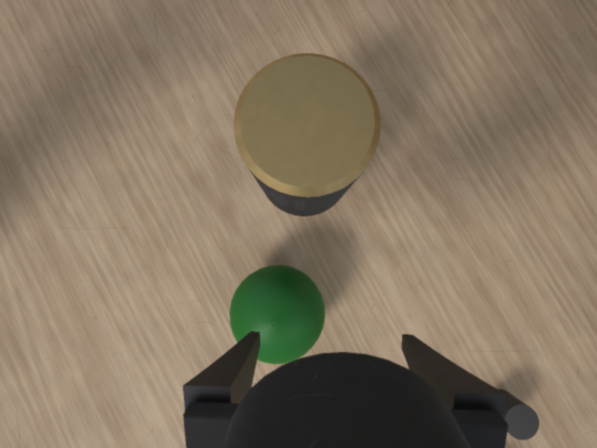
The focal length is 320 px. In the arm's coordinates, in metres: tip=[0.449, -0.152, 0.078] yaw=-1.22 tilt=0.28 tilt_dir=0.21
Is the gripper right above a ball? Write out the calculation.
Ball: at (278, 313)
Where the gripper would land: (321, 311)
Gap right in the image ≈ -0.026 m
Gap up in the image ≈ 0.003 m
Image right, in the arm's axes = (cos(yaw), sin(yaw)) = (cos(-1.22), sin(-1.22)) = (0.344, -0.939)
Image up, in the arm's axes = (-sin(yaw), cos(yaw)) = (0.939, 0.344)
Move = gap right × image right + gap up × image up = -0.026 × (0.344, -0.939) + 0.003 × (0.939, 0.344) = (-0.006, 0.025) m
New position = tip + move = (0.449, -0.152) + (-0.006, 0.025) = (0.443, -0.127) m
Length of the move = √((-0.006)² + 0.025²) = 0.026 m
Lined up (within 0.02 m)? 0.026 ≥ 0.02, so no
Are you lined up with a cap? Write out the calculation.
Cap: at (520, 418)
Where the gripper would land: (321, 311)
Gap right in the image ≈ 0.144 m
Gap up in the image ≈ -0.078 m
Image right, in the arm's axes = (cos(yaw), sin(yaw)) = (cos(-1.22), sin(-1.22)) = (0.344, -0.939)
Image up, in the arm's axes = (-sin(yaw), cos(yaw)) = (0.939, 0.344)
Move = gap right × image right + gap up × image up = 0.144 × (0.344, -0.939) + (-0.078) × (0.939, 0.344) = (-0.024, -0.162) m
New position = tip + move = (0.449, -0.152) + (-0.024, -0.162) = (0.425, -0.314) m
Length of the move = √((-0.024)² + (-0.162)²) = 0.164 m
Lined up (within 0.02 m)? 0.164 ≥ 0.02, so no
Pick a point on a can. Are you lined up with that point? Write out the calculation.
Can: at (307, 131)
Where the gripper would land: (321, 311)
Gap right in the image ≈ -0.010 m
Gap up in the image ≈ 0.100 m
Image right, in the arm's axes = (cos(yaw), sin(yaw)) = (cos(-1.22), sin(-1.22)) = (0.344, -0.939)
Image up, in the arm's axes = (-sin(yaw), cos(yaw)) = (0.939, 0.344)
Move = gap right × image right + gap up × image up = -0.010 × (0.344, -0.939) + 0.100 × (0.939, 0.344) = (0.090, 0.044) m
New position = tip + move = (0.449, -0.152) + (0.090, 0.044) = (0.539, -0.108) m
Length of the move = √(0.090² + 0.044²) = 0.100 m
Lined up (within 0.02 m)? 0.100 ≥ 0.02, so no
